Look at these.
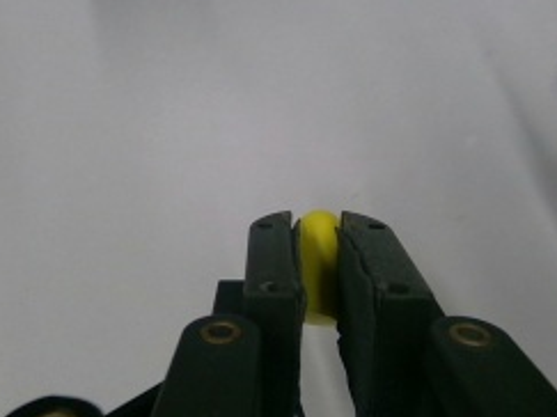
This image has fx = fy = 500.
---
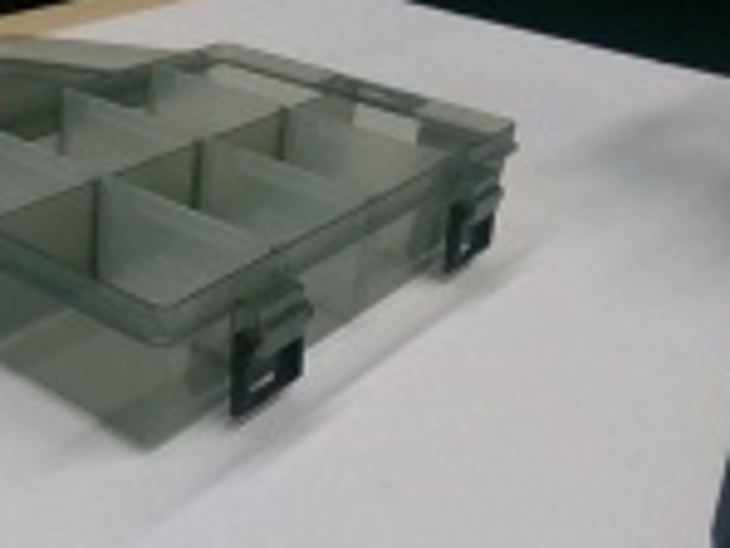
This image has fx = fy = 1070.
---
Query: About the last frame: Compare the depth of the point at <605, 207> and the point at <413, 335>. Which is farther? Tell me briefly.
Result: The point at <605, 207> is further away.
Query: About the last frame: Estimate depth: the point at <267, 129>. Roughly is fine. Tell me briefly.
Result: It's roughly 37 centimeters from the lens.
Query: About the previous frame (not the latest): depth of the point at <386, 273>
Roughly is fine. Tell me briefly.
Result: Close to 8 centimeters.
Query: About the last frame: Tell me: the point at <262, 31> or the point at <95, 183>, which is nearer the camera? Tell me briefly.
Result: The point at <95, 183> sits closer.
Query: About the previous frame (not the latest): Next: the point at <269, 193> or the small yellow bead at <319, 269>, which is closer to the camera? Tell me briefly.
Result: Looks like the small yellow bead at <319, 269>.
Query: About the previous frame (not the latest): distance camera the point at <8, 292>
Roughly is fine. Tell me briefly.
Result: 15 centimeters from the camera.
